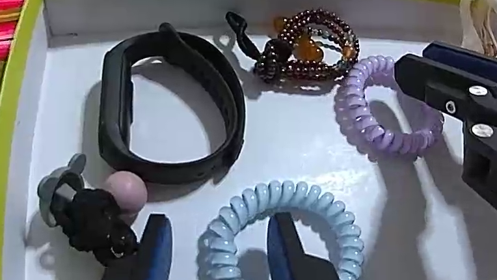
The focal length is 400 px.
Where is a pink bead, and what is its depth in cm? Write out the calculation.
Location: (127, 187)
Opposite edges: (113, 173), (142, 207)
Span in the image = √((142 - 113)² + (207 - 173)²) = 45 px
Physical span ≈ 1.4 cm
Distance = focal length · physical span / span in the image = 400 · 1.4 / 45 = 12.4 cm
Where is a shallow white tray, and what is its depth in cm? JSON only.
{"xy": [438, 245], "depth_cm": 14.0}
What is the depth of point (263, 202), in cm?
13.8
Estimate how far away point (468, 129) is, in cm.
10.5
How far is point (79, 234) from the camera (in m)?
0.111
